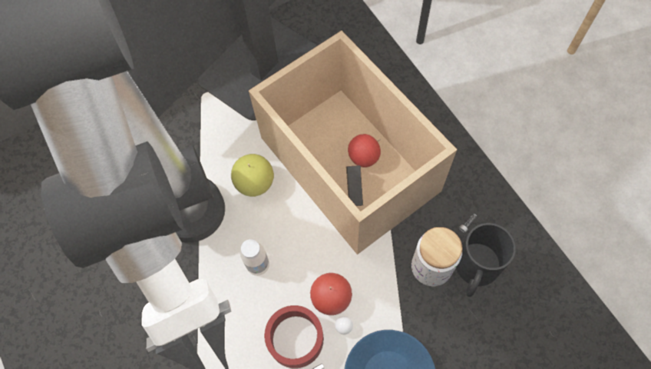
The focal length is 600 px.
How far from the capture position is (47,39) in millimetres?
463

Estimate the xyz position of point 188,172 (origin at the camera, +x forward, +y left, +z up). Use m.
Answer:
(0.934, 0.212, 0.018)

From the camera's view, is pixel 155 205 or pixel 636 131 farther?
pixel 636 131

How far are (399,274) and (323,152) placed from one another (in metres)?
0.275

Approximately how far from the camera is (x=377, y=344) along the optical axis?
100.3 cm

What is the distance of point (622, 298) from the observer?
1672 mm

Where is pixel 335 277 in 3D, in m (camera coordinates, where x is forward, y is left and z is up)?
(1.002, -0.017, -0.154)

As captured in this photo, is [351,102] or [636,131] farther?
[636,131]

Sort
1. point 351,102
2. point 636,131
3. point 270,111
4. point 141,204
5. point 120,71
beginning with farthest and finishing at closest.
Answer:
point 636,131, point 351,102, point 270,111, point 141,204, point 120,71

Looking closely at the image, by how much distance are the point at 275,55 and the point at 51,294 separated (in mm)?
608

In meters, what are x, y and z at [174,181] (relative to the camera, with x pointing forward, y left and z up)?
(0.887, 0.222, 0.004)

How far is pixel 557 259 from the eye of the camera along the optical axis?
1.064 m

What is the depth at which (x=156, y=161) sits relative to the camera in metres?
0.601

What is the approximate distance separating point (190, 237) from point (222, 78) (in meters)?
0.348

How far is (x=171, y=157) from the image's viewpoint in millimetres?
818

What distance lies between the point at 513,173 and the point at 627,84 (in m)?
0.507

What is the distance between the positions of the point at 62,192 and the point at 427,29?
1.706 meters

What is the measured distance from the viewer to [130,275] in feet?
1.927

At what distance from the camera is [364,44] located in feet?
4.139

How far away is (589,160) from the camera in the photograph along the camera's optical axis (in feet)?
6.051

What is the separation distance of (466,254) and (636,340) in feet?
3.090

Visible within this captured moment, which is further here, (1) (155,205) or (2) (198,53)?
(2) (198,53)

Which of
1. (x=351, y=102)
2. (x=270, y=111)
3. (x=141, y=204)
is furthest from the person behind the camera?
(x=351, y=102)
